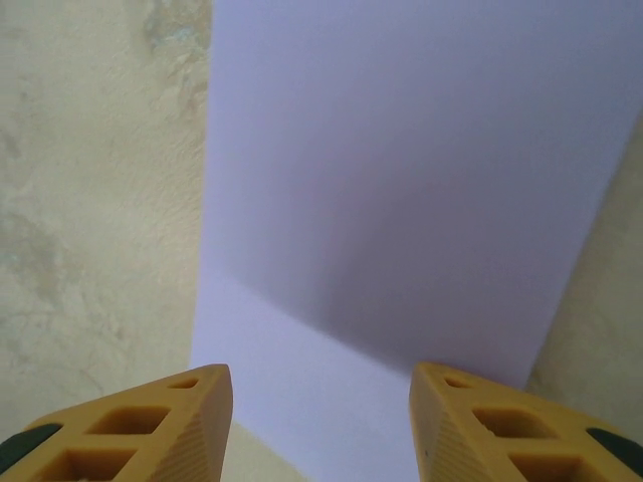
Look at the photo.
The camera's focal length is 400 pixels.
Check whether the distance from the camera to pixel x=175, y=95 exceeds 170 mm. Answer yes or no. no
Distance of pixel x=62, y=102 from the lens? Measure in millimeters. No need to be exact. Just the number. 153
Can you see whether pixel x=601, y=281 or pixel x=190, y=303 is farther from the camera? pixel x=190, y=303
